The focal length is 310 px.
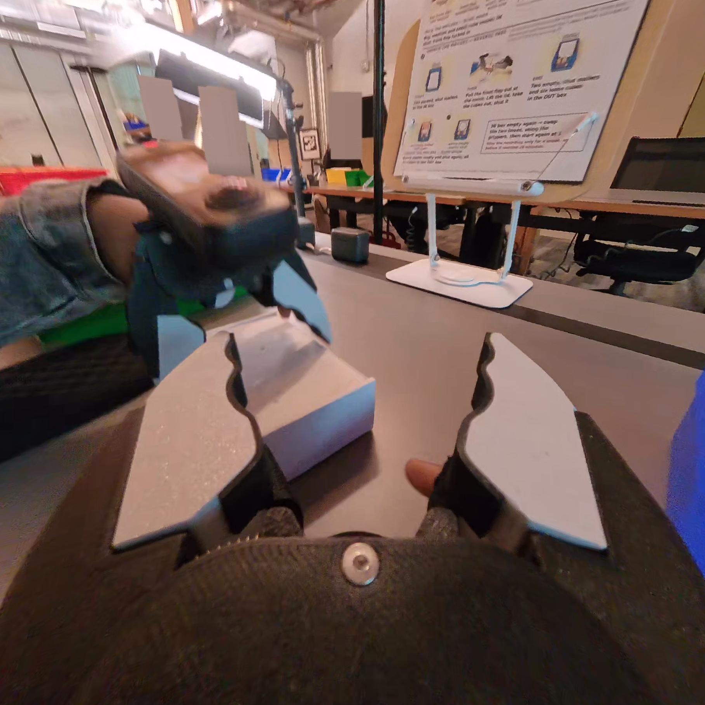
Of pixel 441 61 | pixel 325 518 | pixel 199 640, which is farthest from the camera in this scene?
pixel 441 61

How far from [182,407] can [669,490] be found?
29.9 centimetres

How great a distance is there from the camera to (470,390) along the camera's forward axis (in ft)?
0.987

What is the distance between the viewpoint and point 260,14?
13.194 feet

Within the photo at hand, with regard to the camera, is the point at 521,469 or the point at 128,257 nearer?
the point at 521,469

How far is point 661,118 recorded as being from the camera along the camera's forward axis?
4.286 metres

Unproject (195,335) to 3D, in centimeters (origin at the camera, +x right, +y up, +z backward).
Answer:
(-10.2, 1.2, -20.9)

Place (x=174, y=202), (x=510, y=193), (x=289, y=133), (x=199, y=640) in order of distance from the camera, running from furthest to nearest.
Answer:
(x=289, y=133) > (x=510, y=193) > (x=174, y=202) > (x=199, y=640)

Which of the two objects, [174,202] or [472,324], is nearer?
[174,202]

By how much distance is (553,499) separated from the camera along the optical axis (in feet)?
0.206

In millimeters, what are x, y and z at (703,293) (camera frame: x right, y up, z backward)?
(2694, 458, -2307)

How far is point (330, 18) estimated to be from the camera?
4646 millimetres

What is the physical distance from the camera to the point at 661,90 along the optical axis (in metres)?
3.850

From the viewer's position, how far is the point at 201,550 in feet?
0.207

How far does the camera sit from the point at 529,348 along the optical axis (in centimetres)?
36.4

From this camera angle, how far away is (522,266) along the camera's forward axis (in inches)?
98.03

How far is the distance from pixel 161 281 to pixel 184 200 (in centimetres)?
7.4

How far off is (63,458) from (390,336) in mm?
321

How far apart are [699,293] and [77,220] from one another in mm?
3558

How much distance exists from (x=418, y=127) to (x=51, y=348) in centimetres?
58.7

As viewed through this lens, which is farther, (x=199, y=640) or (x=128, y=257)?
(x=128, y=257)

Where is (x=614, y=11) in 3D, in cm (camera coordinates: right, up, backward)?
(28.3, 36.7, -32.2)

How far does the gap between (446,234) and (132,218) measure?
4401 millimetres
